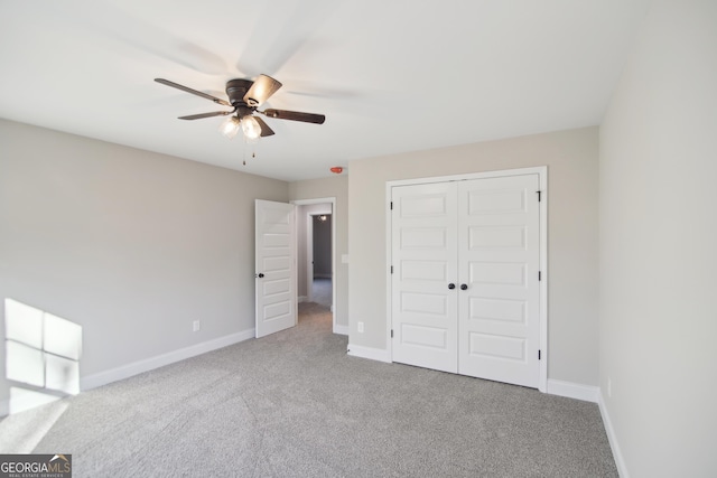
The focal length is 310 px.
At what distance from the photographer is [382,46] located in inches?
66.2

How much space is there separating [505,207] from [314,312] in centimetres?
438

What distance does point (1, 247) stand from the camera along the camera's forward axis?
2.61 meters

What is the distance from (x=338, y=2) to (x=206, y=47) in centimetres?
79

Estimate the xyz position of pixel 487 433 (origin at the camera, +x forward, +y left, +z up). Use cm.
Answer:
(238, -99, -149)

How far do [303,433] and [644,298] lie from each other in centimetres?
233

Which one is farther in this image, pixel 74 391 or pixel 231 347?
pixel 231 347

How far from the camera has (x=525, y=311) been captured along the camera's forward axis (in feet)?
10.2

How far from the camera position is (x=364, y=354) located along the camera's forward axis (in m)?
3.97

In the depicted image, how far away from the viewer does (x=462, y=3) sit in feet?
4.53

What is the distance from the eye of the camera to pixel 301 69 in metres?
1.90

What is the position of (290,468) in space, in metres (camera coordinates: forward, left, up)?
(2.02, 0.44, -1.48)

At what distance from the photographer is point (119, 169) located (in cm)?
334

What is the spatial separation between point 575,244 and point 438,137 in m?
1.65

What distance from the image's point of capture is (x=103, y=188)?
322 cm

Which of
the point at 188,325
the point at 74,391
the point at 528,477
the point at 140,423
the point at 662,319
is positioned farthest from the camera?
the point at 188,325

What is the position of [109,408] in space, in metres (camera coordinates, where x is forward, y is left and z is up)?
(2.75, 2.19, -1.49)

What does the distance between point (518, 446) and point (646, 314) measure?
1.38 meters

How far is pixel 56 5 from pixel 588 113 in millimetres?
3433

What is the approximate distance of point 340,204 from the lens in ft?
16.5

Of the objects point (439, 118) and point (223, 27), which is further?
point (439, 118)

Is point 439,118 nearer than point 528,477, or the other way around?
point 528,477

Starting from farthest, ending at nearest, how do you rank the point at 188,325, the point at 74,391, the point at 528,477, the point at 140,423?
the point at 188,325, the point at 74,391, the point at 140,423, the point at 528,477
